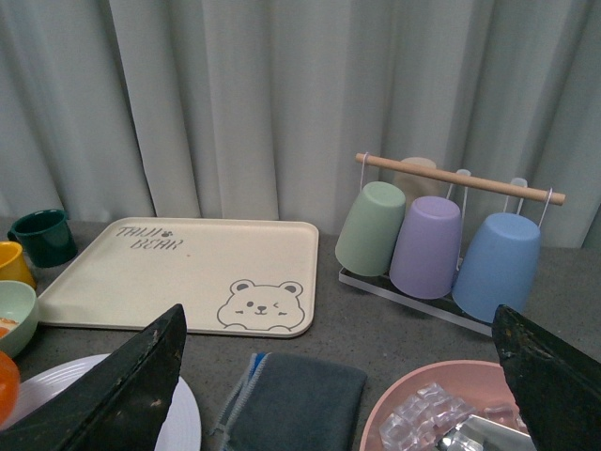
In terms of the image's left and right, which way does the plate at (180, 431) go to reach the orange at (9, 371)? left
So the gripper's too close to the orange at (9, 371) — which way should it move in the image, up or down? up
